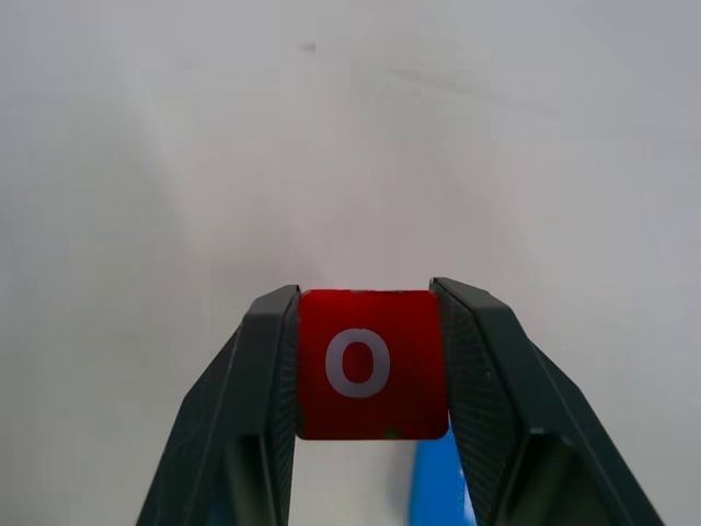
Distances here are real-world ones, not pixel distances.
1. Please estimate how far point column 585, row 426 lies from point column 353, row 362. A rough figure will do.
My estimate is 44 millimetres.
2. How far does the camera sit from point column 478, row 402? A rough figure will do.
It's about 70 millimetres away.
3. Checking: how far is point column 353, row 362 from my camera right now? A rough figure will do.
Somewhere near 90 millimetres.
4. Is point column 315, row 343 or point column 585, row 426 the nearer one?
That would be point column 585, row 426.
